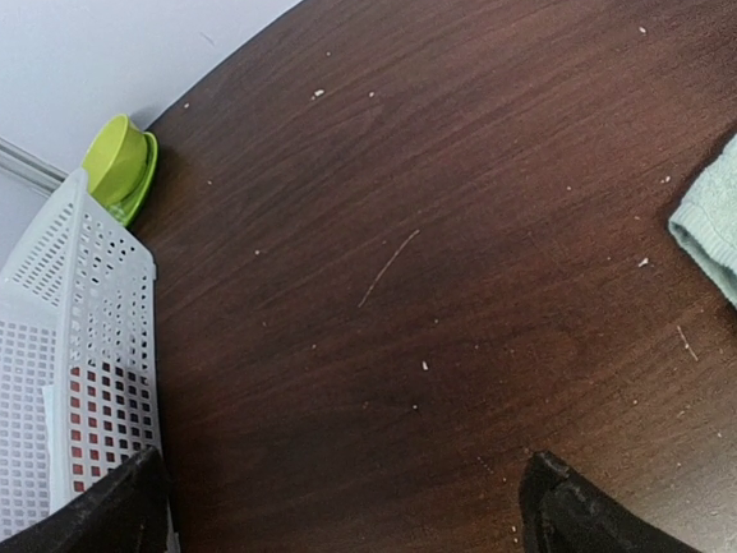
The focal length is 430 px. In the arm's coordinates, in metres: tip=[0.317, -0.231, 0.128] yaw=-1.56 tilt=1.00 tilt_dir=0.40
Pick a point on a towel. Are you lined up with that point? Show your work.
Towel: pixel (704, 221)
Going straight down, the gripper lands at: (467, 465)
Offset right in the picture: about 0.131 m
Offset up in the picture: about 0.088 m
Picture right, in the arm's axes = (cos(yaw), sin(yaw)) = (cos(-1.56), sin(-1.56)) = (0.011, -1.000)
Picture up, in the arm's axes = (-sin(yaw), cos(yaw)) = (1.000, 0.011)
Move = offset right * picture right + offset up * picture up = 0.131 * (0.011, -1.000) + 0.088 * (1.000, 0.011) = (0.089, -0.130) m
Goal = tip + move = (0.317, -0.231) + (0.089, -0.130) = (0.406, -0.361) m
Length of the move = sqrt(0.089^2 + (-0.130)^2) = 0.158 m
Lined up (within 0.02 m)? 0.158 >= 0.02, so no
